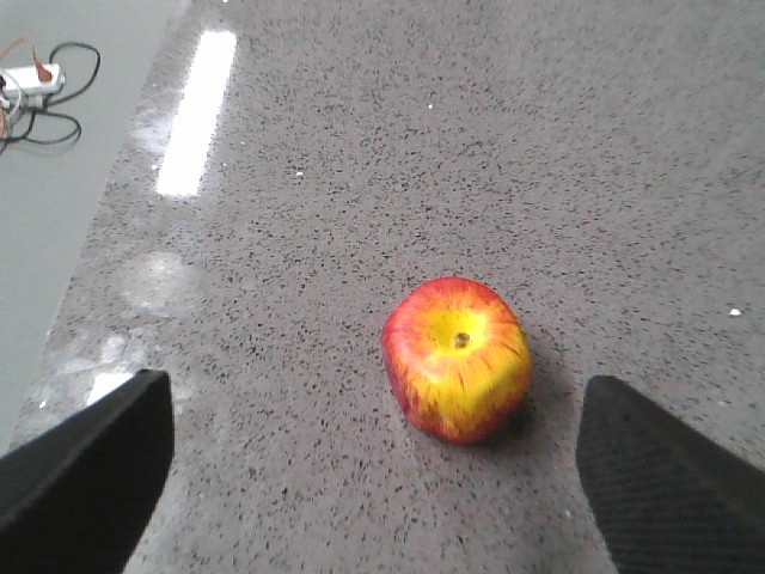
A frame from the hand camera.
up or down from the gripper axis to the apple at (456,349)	down
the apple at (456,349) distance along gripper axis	13.3 cm
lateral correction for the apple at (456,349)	right
